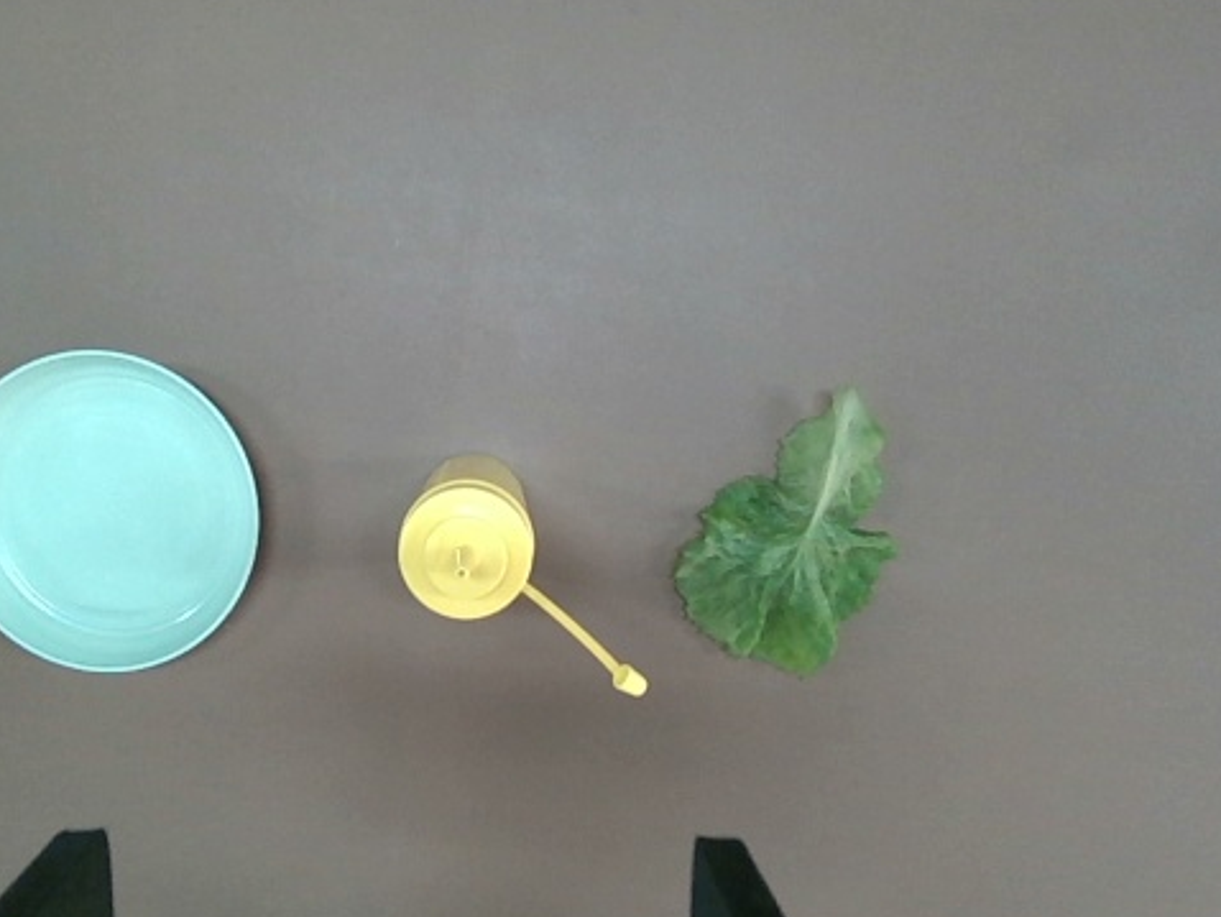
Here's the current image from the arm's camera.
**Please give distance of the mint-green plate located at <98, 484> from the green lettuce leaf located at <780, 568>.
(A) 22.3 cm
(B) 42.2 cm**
(B) 42.2 cm

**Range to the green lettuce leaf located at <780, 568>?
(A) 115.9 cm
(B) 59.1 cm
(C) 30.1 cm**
(B) 59.1 cm

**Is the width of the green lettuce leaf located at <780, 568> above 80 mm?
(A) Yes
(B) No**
(A) Yes

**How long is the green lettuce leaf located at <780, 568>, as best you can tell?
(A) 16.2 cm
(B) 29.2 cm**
(A) 16.2 cm

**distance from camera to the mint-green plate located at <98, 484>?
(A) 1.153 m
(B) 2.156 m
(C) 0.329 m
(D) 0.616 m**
(D) 0.616 m

